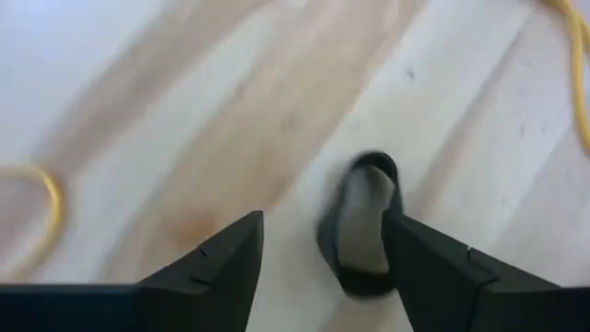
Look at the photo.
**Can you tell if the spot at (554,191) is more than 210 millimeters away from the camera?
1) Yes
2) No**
2) No

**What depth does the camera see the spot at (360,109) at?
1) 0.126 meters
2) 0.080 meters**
1) 0.126 meters

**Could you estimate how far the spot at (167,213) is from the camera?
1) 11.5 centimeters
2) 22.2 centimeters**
1) 11.5 centimeters

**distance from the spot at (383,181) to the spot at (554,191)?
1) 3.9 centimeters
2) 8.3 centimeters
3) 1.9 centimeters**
2) 8.3 centimeters

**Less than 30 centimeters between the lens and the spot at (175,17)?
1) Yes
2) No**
1) Yes

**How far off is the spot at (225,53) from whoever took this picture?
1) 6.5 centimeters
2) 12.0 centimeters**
2) 12.0 centimeters

